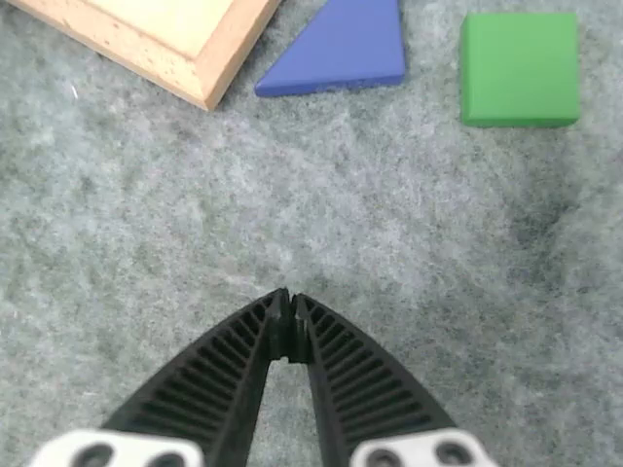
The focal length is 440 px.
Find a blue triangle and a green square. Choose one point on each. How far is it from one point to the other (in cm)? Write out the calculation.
Blue triangle: at (348, 48), depth ≈ 14.2 cm
Green square: at (518, 55), depth ≈ 14.3 cm
Offset in the image plane ≈ 5.5 cm
Depth offset = 14.3 - 14.2 = 0.1 cm
Straight-line distance = √(offset in the image plane² + depth offset²) = √(5.5² + 0.1²) = 5.5 cm
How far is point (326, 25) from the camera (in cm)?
14.2
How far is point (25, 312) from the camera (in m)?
0.136
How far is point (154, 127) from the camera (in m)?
0.143
